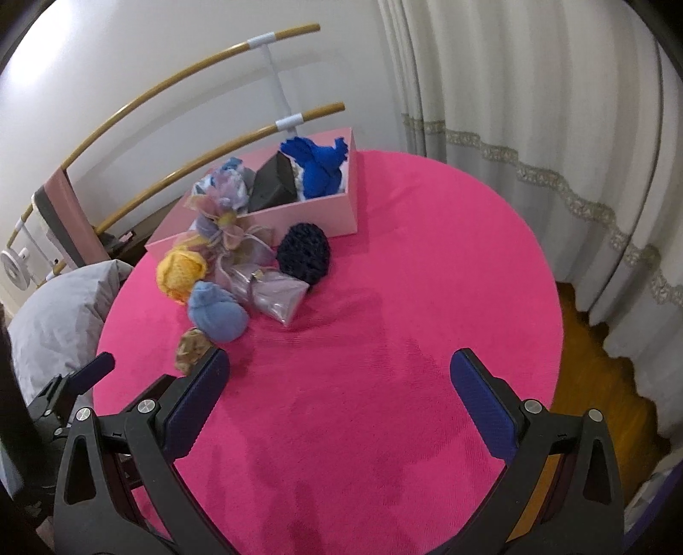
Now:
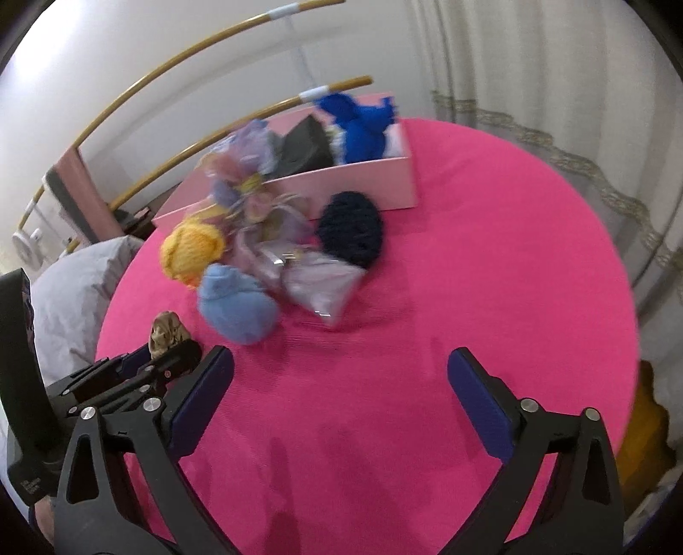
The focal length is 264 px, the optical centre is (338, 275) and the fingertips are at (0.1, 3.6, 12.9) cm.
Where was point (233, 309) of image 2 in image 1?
[214, 314]
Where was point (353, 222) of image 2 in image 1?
[304, 248]
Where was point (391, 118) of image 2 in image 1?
[345, 156]
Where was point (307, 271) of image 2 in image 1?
[268, 286]
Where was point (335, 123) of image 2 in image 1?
[296, 162]
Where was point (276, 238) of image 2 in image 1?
[246, 261]
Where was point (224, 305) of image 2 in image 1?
[208, 311]
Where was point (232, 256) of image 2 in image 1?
[213, 276]
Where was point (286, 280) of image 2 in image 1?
[253, 293]
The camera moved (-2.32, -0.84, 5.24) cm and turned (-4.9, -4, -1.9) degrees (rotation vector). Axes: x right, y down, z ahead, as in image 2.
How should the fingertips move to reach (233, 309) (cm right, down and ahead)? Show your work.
In image 1: (214, 314)
Lens distortion: small
Corrected for the turn = (214, 314) rotated by (4.9, 4, 1.9) degrees = (236, 287)
Shift in y = 287 - 309 = -22 px
Pixels from centre = 287 - 275 = 12 px
Depth = (focal length * move down - pixels from centre * move ahead) / shift = (264 * (-0.84) - 12 * 5.24) / (-22) = (-221.76 - 62.88) / (-22) = -284.64 / (-22) = 12.9 cm
Right of the camera ≈ -5.5 cm
Down from the camera ≈ 1.8 cm
From the fingertips = (right, down, depth) - fingertips = (-5.5, 1.8, 12.9) - (0.1, 3.6, 12.9) = (-5.6, -1.8, 0.0) cm
Would closing now pinch that exact spot? no
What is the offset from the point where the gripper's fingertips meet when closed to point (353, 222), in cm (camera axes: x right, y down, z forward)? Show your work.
In image 1: (304, 248)
Lens distortion: small
Corrected for the turn = (304, 248) rotated by (4.9, 4, 1.9) degrees = (324, 224)
Shift in x = 324 - 353 = -29 px
Pixels from centre = 324 - 338 = -14 px
Depth = (focal length * move right - pixels from centre * move ahead) / shift = (264 * (-2.32) - (-14) * 5.24) / (-29) = (-612.48 - (-73.36)) / (-29) = -539.12 / (-29) = 18.6 cm
Right of the camera = (x - centre x) * depth / focal length = (353 - 338) * 18.6 / 264 = 1.1 cm
Down from the camera = (y - centre y) * depth / focal length = (222 - 275) * 18.6 / 264 = -3.7 cm
From the fingertips = (right, down, depth) - fingertips = (1.1, -3.7, 18.6) - (0.1, 3.6, 12.9) = (1.0, -7.3, 5.7) cm
Would closing now pinch that exact spot? no
